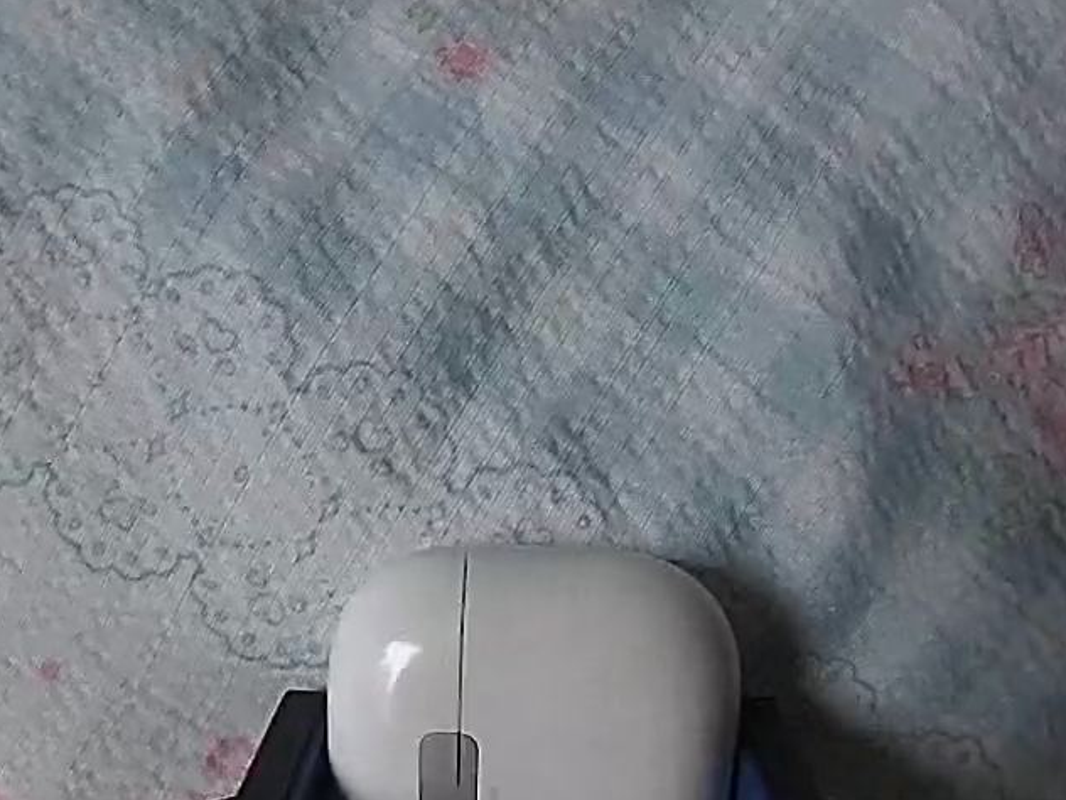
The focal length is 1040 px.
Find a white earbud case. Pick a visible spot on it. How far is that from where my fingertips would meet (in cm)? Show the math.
Where the fingertips would meet: pixel (528, 760), depth ≈ 13.1 cm
White earbud case: pixel (533, 787), depth ≈ 10.4 cm
Ahead = object depth - fingertip depth = 10.4 - 13.1 = -2.7 cm
Right of the fingertips ≈ 0.1 cm
Down from the fingertips ≈ -0.4 cm
Distance = √(ahead² + right² + down²) = √((-2.7)² + 0.1² + (-0.4)²) = 2.7 cm
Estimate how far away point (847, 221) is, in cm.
10.9
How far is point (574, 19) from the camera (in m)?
0.11
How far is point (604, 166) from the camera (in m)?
0.11
